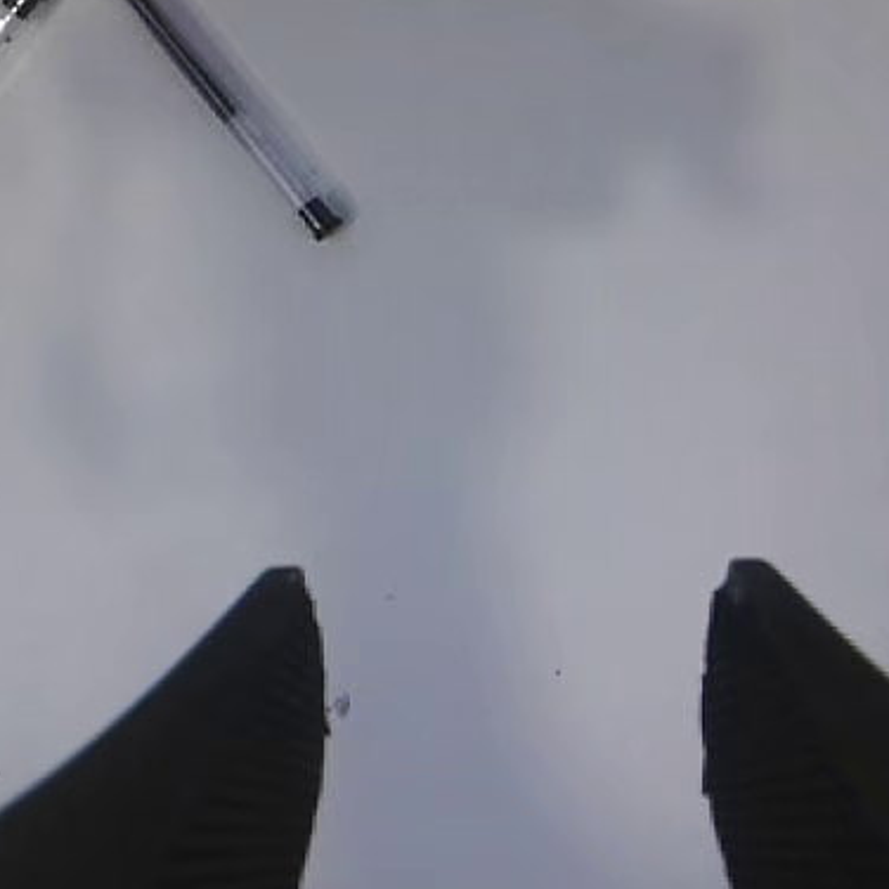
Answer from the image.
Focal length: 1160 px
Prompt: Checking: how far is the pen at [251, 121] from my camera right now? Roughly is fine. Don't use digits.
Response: Twenty-nine centimetres

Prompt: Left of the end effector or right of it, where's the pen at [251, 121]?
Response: Left

